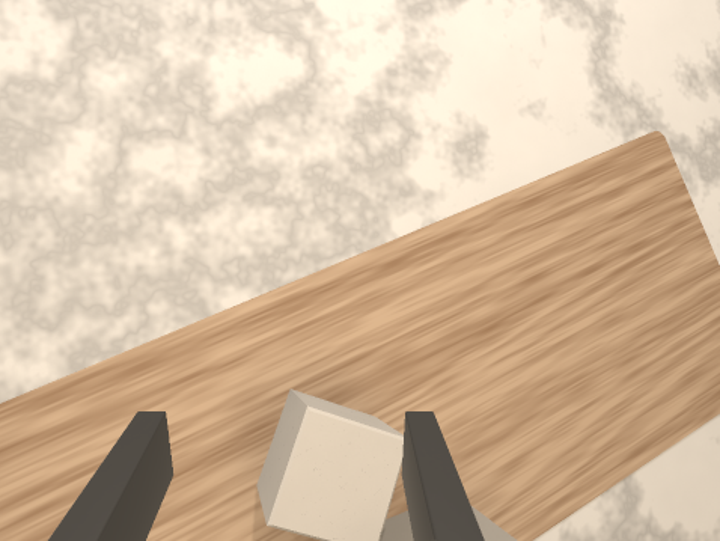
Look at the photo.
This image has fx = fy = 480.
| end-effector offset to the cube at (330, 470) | right: 0.9 cm; down: 8.5 cm; forward: 8.5 cm |
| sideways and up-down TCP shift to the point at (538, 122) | right: 15.2 cm; up: 5.7 cm |
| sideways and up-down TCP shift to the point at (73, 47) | left: 13.1 cm; up: 10.0 cm |
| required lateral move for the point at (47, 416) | left |
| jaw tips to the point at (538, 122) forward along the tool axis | 25.1 cm |
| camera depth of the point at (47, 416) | 23.5 cm |
